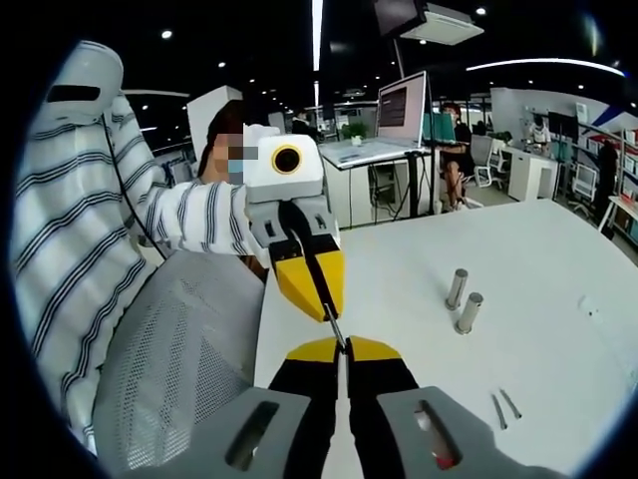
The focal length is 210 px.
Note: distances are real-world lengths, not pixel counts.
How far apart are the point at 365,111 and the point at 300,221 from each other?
5.23 m

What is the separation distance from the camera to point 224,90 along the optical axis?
9.342 feet

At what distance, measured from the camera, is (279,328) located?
0.30 metres

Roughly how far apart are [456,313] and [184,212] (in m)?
0.43

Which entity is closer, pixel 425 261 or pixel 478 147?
pixel 425 261

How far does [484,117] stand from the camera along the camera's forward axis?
3.48m

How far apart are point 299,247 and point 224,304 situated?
0.757 feet

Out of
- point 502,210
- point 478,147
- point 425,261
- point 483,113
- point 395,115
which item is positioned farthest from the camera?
point 483,113

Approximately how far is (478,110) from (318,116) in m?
4.03

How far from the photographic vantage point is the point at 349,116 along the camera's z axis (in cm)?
435.4

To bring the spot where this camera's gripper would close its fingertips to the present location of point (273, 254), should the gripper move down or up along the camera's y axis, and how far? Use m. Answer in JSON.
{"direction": "up", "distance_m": 0.054}

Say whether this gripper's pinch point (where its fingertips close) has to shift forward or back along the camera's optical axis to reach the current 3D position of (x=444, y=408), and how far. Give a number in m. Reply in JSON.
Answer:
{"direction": "back", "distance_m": 0.082}

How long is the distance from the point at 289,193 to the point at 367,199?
194.0 cm

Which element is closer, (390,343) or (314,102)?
(390,343)

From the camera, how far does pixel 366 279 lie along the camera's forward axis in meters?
0.37

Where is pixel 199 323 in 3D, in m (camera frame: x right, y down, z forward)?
(-0.190, 0.114, 0.246)

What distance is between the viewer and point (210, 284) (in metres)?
0.30

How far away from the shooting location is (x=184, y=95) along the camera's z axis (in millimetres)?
2775

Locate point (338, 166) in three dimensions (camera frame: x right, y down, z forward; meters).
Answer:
(0.016, -0.198, 0.513)

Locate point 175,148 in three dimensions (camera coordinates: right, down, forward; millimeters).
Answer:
(-3546, -2180, 3468)

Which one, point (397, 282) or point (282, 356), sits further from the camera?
point (397, 282)

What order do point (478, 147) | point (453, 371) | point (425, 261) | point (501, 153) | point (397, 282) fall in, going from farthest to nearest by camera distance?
point (501, 153) → point (478, 147) → point (425, 261) → point (397, 282) → point (453, 371)

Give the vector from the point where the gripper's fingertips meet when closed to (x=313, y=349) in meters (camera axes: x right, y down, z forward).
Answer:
(-0.013, -0.009, -0.029)

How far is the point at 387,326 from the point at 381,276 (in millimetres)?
109

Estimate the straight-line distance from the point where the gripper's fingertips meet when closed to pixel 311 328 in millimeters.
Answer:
181

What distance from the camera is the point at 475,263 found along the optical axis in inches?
13.68

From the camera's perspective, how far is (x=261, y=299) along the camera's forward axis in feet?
1.22
